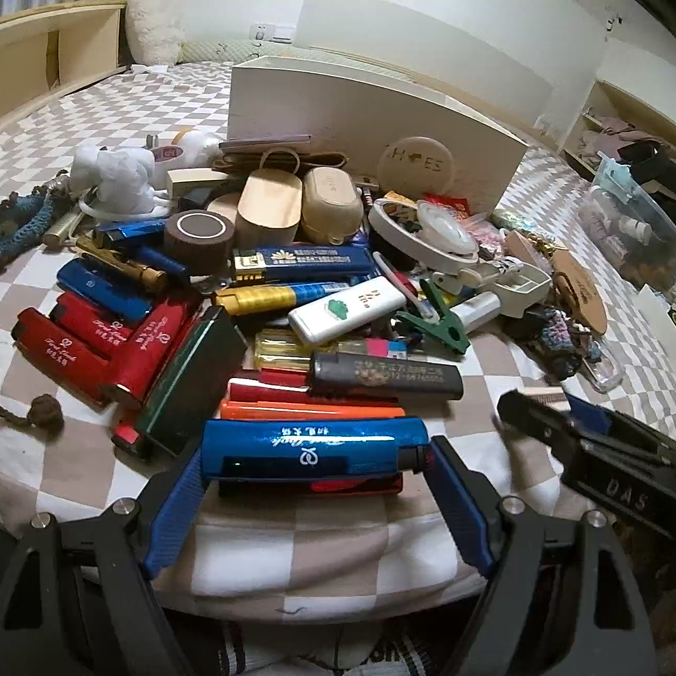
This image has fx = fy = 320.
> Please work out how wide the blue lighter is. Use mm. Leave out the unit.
21
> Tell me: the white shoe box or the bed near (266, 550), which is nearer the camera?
bed
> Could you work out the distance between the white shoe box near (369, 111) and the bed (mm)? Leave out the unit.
324
